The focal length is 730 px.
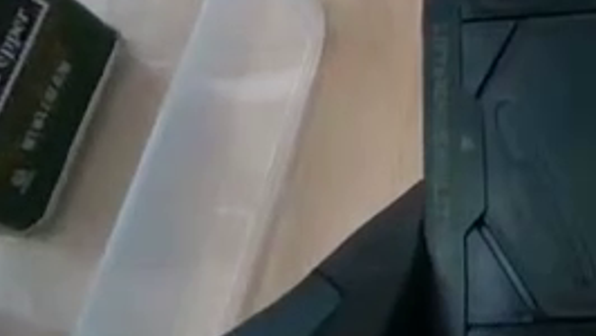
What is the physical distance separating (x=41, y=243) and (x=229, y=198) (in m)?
0.050

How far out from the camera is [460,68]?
0.086 m

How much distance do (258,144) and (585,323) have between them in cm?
12.4

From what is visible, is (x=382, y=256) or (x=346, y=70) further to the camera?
(x=346, y=70)

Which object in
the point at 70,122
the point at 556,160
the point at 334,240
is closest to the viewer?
the point at 556,160

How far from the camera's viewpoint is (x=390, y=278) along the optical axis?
76 mm

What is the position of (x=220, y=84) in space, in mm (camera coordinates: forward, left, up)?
(200, 19, 22)

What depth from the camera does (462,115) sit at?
8.5 cm

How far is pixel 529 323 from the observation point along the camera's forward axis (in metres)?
0.075

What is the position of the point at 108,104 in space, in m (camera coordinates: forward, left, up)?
(0.210, 0.049, 0.018)

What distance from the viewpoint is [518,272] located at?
77mm

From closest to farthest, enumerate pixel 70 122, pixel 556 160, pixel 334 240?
1. pixel 556 160
2. pixel 334 240
3. pixel 70 122

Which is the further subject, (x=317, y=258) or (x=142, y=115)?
(x=142, y=115)

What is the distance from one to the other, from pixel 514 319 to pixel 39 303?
0.147 metres

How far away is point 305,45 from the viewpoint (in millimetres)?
194

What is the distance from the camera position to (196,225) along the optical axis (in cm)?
18.8

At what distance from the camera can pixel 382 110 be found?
0.180 metres

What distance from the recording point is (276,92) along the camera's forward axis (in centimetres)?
19.3

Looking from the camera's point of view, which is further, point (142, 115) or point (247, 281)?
point (142, 115)

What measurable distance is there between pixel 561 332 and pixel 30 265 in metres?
0.156

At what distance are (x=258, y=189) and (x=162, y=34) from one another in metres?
0.057

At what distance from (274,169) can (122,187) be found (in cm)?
4.1

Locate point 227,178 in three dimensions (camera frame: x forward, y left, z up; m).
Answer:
(0.189, 0.016, -0.002)
